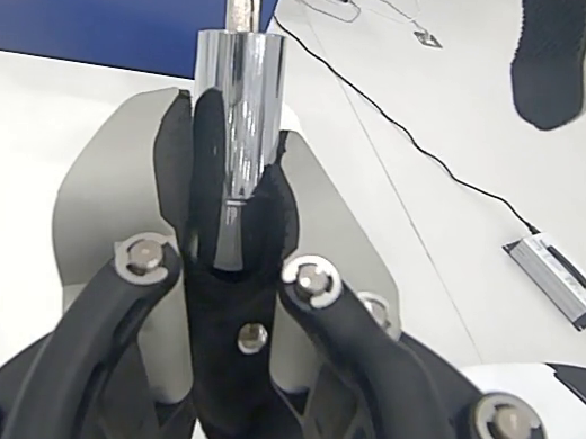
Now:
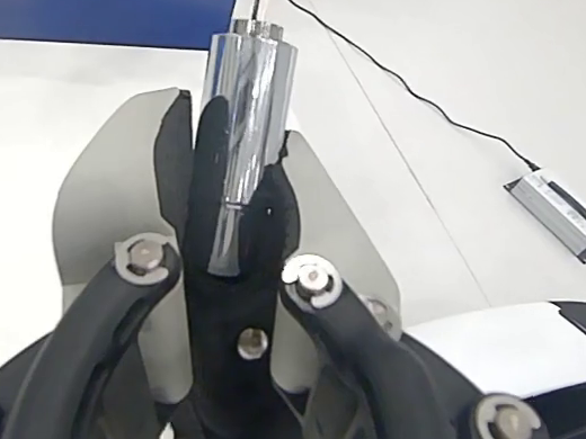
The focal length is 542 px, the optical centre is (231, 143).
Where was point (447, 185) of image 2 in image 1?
[447, 240]
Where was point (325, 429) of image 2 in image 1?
on the gripper
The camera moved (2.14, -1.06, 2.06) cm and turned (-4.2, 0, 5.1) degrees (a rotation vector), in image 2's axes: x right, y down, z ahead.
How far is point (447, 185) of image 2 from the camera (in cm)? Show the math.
In image 1: (447, 240)
Lens distortion: small
With the camera's turn undone = (447, 240) rotated by (4.2, 0, -5.1) degrees = (451, 180)
Shift in y = 180 - 185 = -5 px, too small to triangulate
Depth by eye ≈ 156.8 cm
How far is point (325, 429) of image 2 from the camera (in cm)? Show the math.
In image 1: it moves with the camera, so can't triangulate
Depth by eye ≈ 8.3 cm
